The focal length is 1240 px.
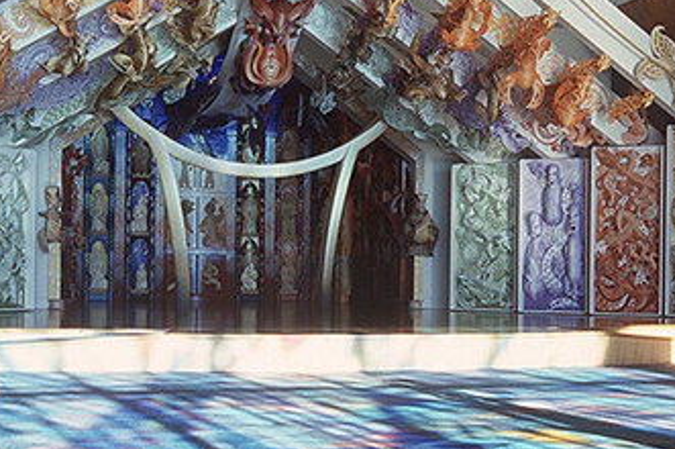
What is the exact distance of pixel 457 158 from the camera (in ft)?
62.5

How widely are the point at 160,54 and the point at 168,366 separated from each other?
16.9ft

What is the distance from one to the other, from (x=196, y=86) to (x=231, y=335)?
7.27 m

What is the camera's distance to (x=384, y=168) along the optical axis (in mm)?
21249

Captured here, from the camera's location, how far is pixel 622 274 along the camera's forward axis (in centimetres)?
1693

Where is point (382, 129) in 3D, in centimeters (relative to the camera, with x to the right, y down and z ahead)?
(68, -145, 1886)

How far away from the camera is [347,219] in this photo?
22.6 m

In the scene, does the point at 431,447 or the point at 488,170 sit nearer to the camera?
the point at 431,447

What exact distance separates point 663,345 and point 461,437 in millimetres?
6456

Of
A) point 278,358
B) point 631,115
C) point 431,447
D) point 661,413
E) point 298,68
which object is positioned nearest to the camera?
point 431,447

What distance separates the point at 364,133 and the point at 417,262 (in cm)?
227

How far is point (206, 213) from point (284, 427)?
46.1 ft

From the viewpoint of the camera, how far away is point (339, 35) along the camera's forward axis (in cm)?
1750

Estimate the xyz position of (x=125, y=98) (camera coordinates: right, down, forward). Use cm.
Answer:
(-290, -173, 1719)

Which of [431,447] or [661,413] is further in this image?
[661,413]

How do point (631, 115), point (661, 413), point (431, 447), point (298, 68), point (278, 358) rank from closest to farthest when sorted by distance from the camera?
point (431, 447), point (661, 413), point (278, 358), point (631, 115), point (298, 68)

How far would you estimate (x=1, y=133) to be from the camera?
54.6 feet

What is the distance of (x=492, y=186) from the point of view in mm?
18224

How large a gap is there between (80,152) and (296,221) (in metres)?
4.13

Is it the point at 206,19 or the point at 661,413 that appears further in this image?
the point at 206,19

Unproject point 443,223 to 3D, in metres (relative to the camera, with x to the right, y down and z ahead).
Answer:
(1.69, -0.02, 19.74)

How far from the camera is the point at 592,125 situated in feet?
55.0

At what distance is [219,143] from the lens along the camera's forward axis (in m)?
23.2
